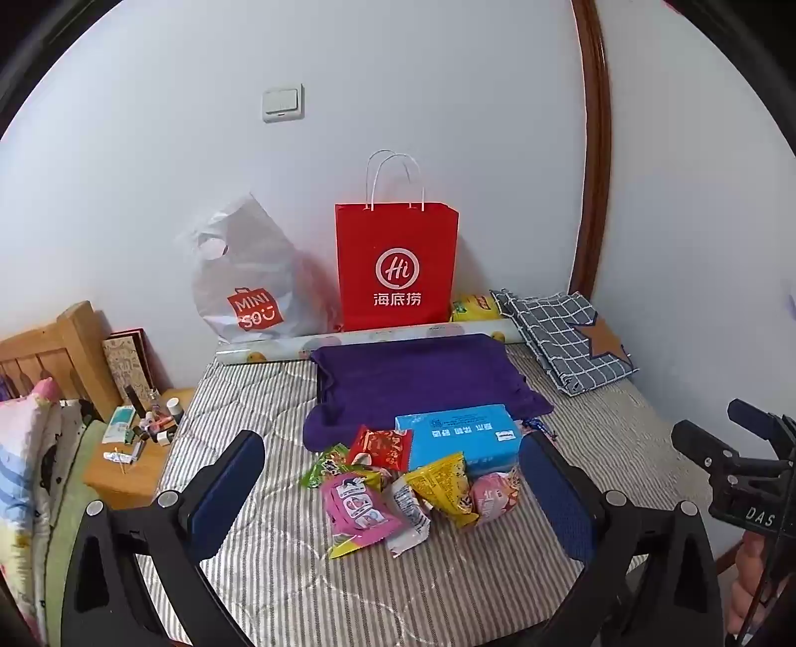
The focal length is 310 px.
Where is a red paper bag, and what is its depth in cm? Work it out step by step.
Location: (396, 250)
Endpoints: (336, 244), (457, 237)
Span in pixels = sqrt((457 - 336)**2 + (244 - 237)**2) = 121 px
True span ~ 22.9 cm
Distance = focal length * true span / span in pixels = 310 * 22.9 / 121 = 58.7 cm
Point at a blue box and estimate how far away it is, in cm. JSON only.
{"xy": [487, 434], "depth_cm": 35.6}
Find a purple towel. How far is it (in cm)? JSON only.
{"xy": [368, 385], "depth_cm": 51.8}
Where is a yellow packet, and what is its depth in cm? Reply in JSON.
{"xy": [441, 482], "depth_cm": 29.4}
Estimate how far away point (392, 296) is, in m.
0.610
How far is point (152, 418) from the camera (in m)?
0.603
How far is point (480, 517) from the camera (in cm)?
28.0
